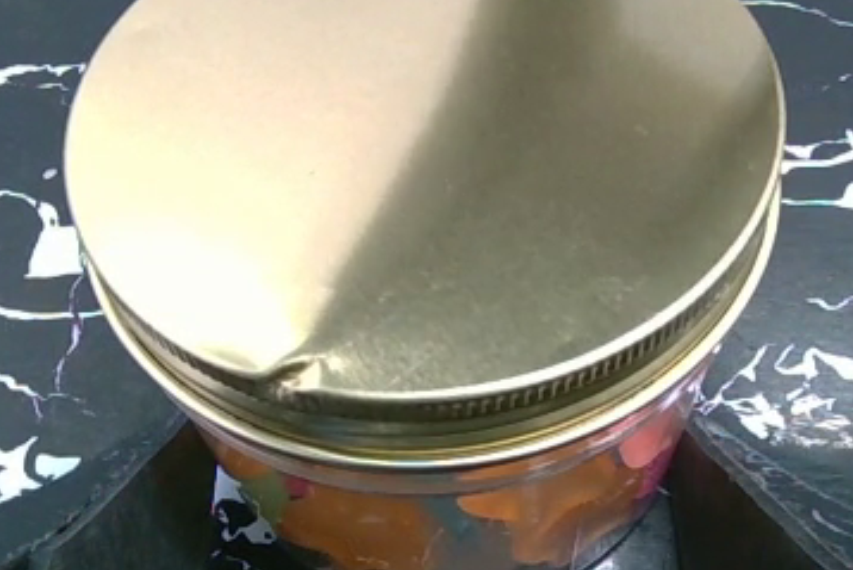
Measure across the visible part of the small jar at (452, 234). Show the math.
Actual size: about 7.8 cm
Edges: (91, 62), (707, 357)
Apparent size = sqrt((707 - 91)^2 + (357 - 62)^2) = 683 px
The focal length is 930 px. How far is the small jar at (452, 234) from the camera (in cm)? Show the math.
Distance from the camera = focal length * actual size / apparent size = 930 * 7.8 / 683 = 10.6 cm
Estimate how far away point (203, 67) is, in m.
0.107
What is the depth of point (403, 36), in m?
0.109
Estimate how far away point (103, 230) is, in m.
0.095
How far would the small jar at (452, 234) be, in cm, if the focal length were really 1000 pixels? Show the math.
Distance from the camera = focal length * actual size / apparent size = 1000 * 7.8 / 683 = 11.4 cm
